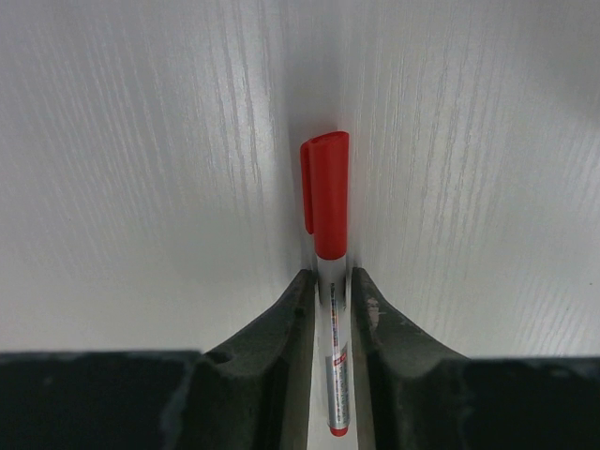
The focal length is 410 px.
> If you stretched a string from point <398, 74> straight to point <408, 170>, how long would it be (cm)?
About 3.0 cm
> If you stretched a string from point <573, 131> straight to point <32, 67>, how long would it be (cm)?
About 15.9 cm
> If you stretched a string from point <465, 331> straight to point <232, 195>, how long would it be (cm)?
About 10.6 cm
> Determine whether point <398, 74> is positioned farther from the camera than point <465, 331>. (yes/no)
No
> Identify whichever of point <573, 131> and point <523, 319> lies farther from the camera.
Point <523, 319>
> depth of point <32, 67>
[cm]
About 12.0 cm
